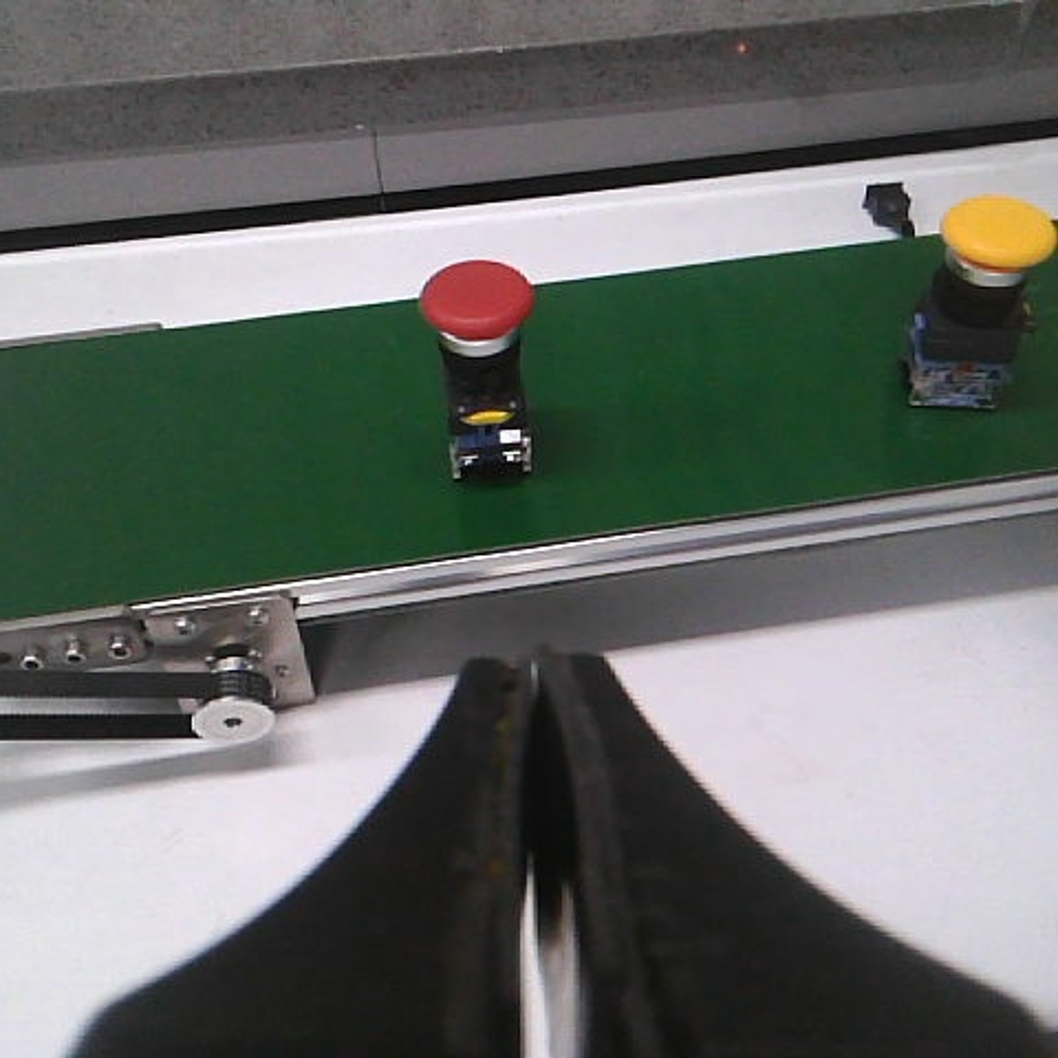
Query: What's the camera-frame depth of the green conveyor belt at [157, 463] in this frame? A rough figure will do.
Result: I'd say 16 inches.
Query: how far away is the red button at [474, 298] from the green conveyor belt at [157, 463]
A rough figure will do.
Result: Just about 6 inches.
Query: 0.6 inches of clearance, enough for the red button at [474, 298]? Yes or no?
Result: No.
